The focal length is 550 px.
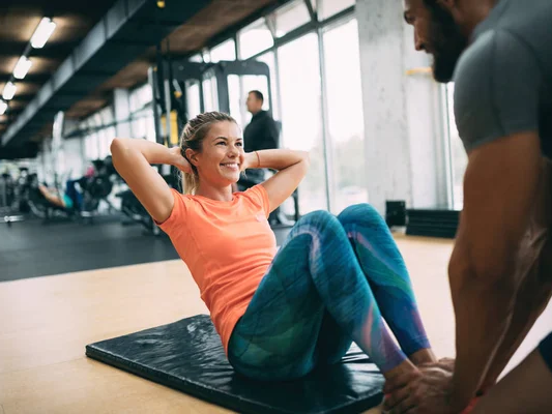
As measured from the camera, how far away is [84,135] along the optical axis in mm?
17770

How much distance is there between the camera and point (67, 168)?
18.1 meters

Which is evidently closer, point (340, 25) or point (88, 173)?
point (340, 25)

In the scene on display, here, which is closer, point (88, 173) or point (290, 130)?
point (290, 130)

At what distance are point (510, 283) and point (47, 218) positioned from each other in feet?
36.0

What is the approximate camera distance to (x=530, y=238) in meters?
1.00

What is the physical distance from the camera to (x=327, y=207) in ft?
23.5

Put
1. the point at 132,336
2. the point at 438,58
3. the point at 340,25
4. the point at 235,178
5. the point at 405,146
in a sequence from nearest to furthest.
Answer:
the point at 438,58
the point at 235,178
the point at 132,336
the point at 405,146
the point at 340,25

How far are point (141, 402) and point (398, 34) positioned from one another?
4776 mm

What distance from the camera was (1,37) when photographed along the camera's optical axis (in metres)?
8.80

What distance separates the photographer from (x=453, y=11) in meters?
0.94

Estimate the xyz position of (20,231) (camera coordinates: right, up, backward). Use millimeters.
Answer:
(-4317, -411, -9166)

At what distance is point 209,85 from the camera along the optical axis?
9.74m

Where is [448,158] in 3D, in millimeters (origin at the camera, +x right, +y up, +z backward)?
(1778, 495, -5673)

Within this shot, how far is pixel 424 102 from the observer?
5.62 m

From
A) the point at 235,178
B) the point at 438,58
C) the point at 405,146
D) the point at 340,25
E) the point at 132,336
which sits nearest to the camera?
the point at 438,58

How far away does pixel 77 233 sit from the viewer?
8.12 m

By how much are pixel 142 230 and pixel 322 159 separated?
2.72m

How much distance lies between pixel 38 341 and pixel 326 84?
534cm

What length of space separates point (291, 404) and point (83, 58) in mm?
8884

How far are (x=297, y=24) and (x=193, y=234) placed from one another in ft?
20.4

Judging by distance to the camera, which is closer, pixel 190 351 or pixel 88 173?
pixel 190 351

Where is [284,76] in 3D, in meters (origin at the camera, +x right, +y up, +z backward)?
(0.12, 1.85, -7.76)
